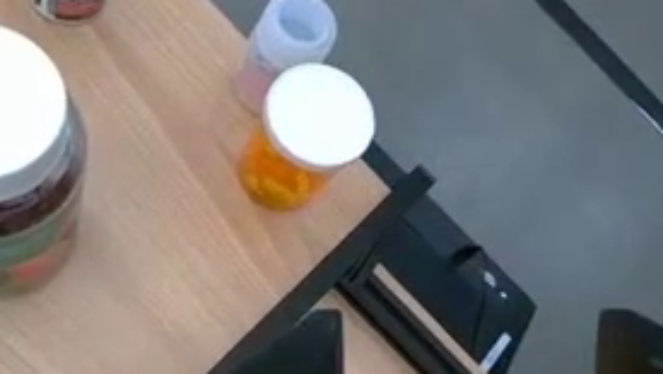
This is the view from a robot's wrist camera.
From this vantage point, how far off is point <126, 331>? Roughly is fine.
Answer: 1 ft.
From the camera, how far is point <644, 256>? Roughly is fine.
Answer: 6 ft.
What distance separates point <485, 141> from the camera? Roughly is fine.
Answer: 6 ft.
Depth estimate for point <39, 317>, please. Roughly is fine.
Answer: 1 ft.
